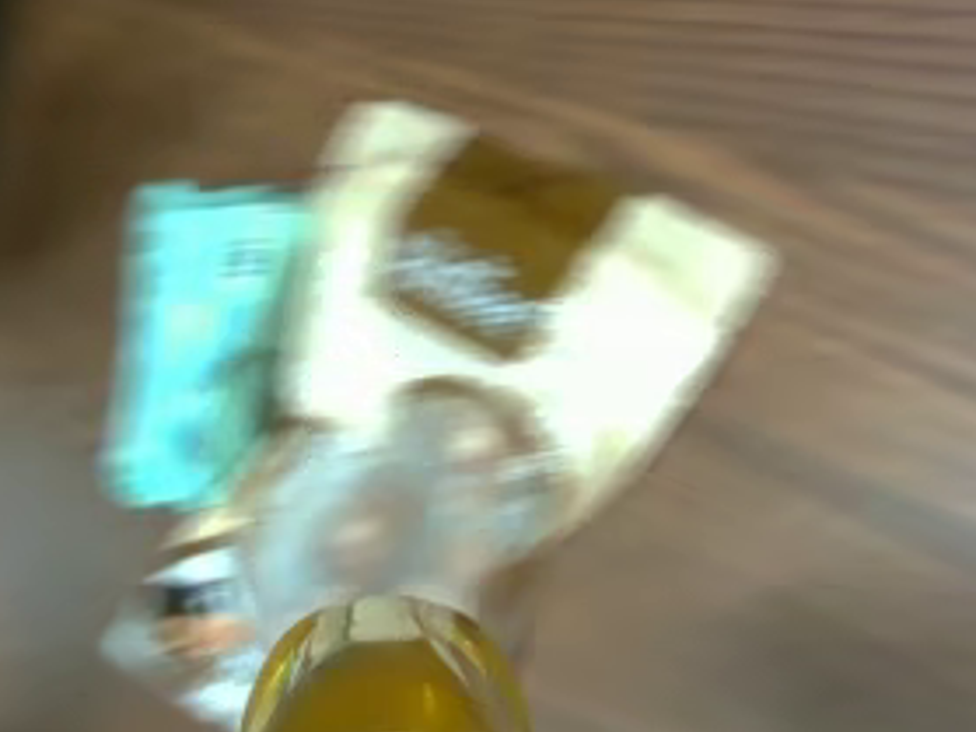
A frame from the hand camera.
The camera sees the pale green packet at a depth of 399 millimetres.
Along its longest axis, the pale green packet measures 114 millimetres.
